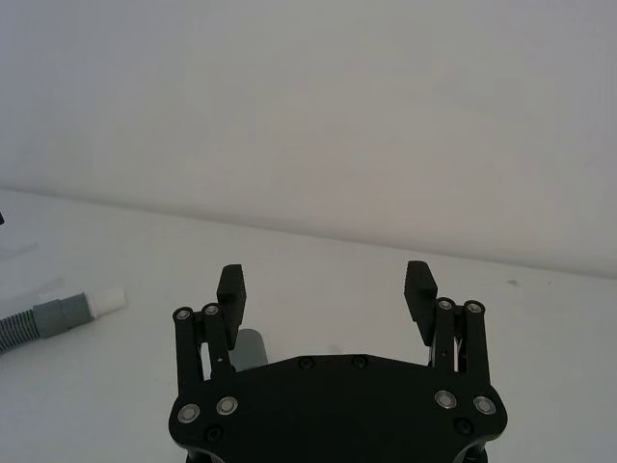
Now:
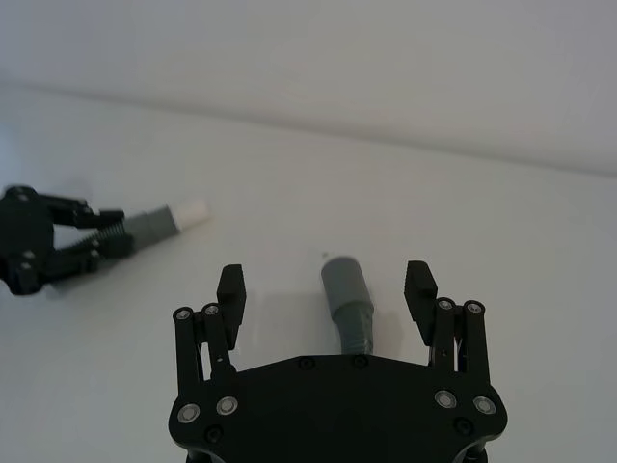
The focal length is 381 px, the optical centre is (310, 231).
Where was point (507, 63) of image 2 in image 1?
[387, 180]
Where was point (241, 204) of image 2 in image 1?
[158, 293]
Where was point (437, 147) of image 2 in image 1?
[339, 245]
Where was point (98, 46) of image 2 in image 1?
[37, 149]
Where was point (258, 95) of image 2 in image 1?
[186, 198]
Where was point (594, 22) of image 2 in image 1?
[442, 156]
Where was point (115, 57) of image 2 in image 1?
[52, 159]
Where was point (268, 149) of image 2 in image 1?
[190, 245]
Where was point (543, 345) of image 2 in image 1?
hidden
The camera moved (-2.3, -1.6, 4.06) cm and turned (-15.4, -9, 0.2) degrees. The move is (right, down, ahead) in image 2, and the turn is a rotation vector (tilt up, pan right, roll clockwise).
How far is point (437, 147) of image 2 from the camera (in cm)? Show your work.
Same point in image 1: (339, 245)
Lens distortion: small
With the camera's turn undone = (339, 245) rotated by (15.4, 9, -0.2) degrees = (402, 140)
Disparity in x = 402 - 437 = -35 px
Pixels from centre = 402 - 310 = 92 px
Depth = (focal length * move right - pixels from centre * move ahead) / disparity = (381 * (-2.3) - 92 * 4.06) / (-35) = (-876.3 - 373.52) / (-35) = -1249.82 / (-35) = 35.7 cm
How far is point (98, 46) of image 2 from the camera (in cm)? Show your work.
Same point in image 1: (37, 149)
Lens distortion: small
With the camera's turn undone = (37, 149) rotated by (15.4, 9, -0.2) degrees = (98, 47)
Disparity in y = 47 - 46 = 1 px, too small to triangulate
Estimated depth ≈ 45.5 cm
